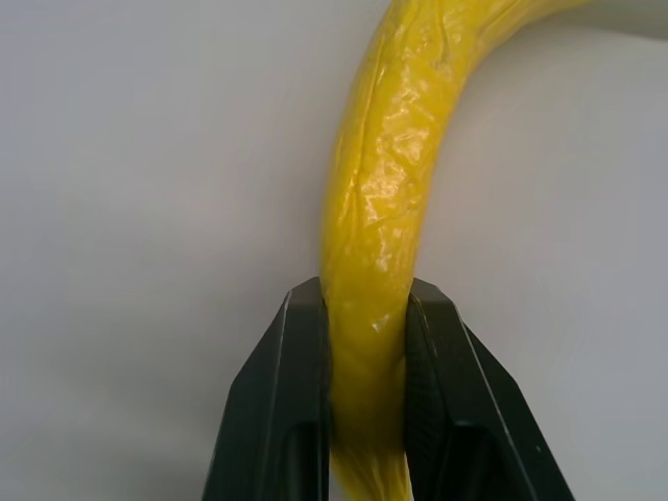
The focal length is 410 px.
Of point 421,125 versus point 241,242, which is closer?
point 421,125

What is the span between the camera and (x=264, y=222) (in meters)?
0.111

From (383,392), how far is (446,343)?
0.016 m

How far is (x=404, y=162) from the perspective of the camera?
73 mm

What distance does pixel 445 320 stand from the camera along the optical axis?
0.069m

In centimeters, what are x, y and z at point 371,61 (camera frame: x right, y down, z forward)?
(0.8, -3.5, 7.6)

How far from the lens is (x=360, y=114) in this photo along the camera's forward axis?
0.244 feet

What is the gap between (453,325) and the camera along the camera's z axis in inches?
2.69

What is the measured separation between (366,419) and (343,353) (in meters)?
0.013

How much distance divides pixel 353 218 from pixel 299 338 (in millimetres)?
23

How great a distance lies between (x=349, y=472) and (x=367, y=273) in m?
0.038

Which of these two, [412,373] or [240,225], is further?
[240,225]

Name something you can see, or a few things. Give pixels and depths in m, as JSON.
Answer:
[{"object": "yellow banana", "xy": [391, 188], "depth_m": 0.072}]

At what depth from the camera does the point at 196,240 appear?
4.47 inches

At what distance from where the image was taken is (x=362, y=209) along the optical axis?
7.2cm

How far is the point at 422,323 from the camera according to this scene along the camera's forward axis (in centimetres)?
6.9

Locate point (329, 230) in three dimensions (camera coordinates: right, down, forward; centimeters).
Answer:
(0.0, -0.4, 7.5)
